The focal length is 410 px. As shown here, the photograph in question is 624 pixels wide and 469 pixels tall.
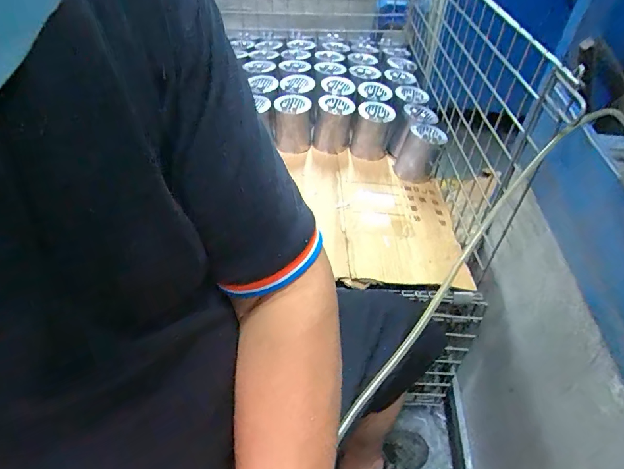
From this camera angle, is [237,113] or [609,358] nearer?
[237,113]

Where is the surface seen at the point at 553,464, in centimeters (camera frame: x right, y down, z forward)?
(35.3, 33.6, 59.6)

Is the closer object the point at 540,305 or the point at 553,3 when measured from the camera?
the point at 540,305

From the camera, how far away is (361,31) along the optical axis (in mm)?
1344

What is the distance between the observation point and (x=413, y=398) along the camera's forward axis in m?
1.04

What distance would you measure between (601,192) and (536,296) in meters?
0.21

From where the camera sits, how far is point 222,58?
0.882 ft

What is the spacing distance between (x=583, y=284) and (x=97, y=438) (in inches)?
23.50

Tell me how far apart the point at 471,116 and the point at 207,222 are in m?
0.71

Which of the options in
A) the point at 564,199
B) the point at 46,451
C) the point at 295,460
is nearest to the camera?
the point at 46,451

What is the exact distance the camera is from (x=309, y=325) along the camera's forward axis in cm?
30.7

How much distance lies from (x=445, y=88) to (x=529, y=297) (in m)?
0.54

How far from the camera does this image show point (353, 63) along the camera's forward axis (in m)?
1.15

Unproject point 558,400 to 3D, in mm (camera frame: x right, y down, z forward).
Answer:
(354, 237, 585)

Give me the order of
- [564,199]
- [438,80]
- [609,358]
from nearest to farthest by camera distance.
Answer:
[609,358], [564,199], [438,80]

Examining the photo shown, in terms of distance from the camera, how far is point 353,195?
3.023 feet

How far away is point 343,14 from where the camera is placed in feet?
4.47

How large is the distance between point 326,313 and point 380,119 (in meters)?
0.71

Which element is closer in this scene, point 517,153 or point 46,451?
point 46,451

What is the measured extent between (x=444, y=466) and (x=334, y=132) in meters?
0.87

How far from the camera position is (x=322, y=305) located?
0.33 m

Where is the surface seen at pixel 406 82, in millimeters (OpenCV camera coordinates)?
(251, -405, 1085)

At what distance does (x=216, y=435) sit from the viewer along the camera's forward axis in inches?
11.43
